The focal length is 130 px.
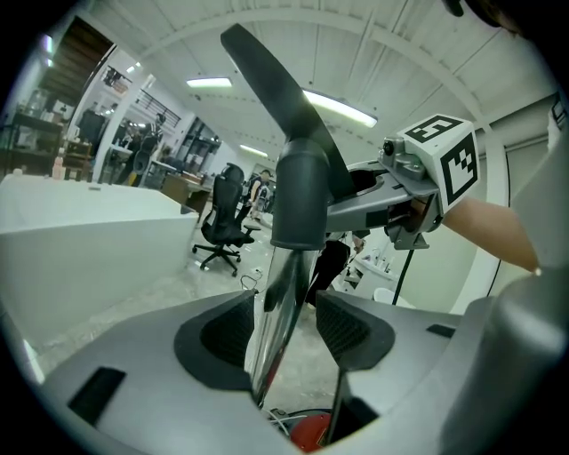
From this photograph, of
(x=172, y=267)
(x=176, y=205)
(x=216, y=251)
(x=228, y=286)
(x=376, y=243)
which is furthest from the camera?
(x=376, y=243)

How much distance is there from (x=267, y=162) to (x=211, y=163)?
6.924 feet

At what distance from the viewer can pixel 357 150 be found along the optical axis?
101.95 inches

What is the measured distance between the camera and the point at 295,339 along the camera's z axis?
0.952 metres

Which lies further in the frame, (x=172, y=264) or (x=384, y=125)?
(x=384, y=125)

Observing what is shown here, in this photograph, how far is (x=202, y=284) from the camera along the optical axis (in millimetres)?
1080

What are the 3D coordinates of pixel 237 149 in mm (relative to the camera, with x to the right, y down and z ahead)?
(-1740, -2719, 4324)

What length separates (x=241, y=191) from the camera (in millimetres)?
1210

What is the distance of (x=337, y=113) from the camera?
6.078 feet

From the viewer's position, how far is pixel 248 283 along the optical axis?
1460 millimetres

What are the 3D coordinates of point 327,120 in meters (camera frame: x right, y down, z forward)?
(0.796, -2.013, 2.137)

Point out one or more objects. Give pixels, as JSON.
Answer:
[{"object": "chrome wand", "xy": [277, 311]}]

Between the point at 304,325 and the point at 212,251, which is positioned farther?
the point at 212,251

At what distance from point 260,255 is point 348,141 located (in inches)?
117.23

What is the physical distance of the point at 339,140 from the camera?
2.589 m

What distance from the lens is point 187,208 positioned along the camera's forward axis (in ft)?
3.809

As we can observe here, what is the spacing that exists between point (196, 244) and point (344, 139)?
331.3 cm

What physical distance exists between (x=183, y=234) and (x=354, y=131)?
3.075 meters
